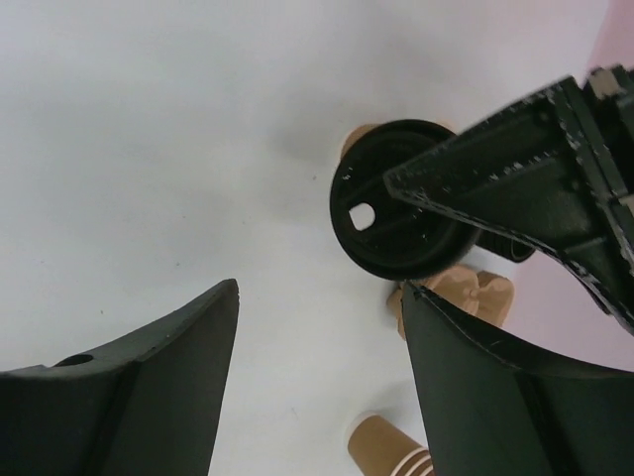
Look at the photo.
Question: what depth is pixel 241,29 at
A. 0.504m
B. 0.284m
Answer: B. 0.284m

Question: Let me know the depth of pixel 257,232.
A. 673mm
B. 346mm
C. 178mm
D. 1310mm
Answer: B. 346mm

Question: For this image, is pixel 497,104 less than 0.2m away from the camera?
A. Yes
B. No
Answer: B. No

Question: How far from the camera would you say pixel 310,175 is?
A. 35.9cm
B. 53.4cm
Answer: A. 35.9cm

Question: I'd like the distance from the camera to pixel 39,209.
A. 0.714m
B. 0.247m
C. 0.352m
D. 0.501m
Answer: B. 0.247m

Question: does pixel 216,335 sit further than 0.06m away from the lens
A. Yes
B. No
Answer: A. Yes

